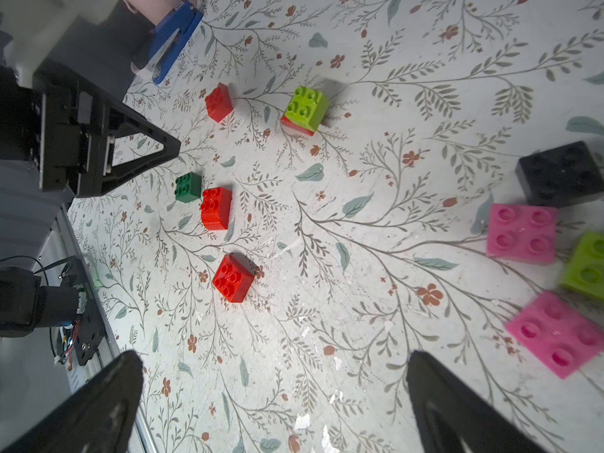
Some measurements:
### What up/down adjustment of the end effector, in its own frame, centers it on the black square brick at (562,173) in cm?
Up 3.2 cm

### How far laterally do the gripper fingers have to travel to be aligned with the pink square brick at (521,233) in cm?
Right 15.1 cm

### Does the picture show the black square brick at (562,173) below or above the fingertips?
Above

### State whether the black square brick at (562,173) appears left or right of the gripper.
Right

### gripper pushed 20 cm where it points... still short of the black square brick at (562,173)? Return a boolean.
False

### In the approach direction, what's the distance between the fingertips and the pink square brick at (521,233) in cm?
Roughly 8.6 cm

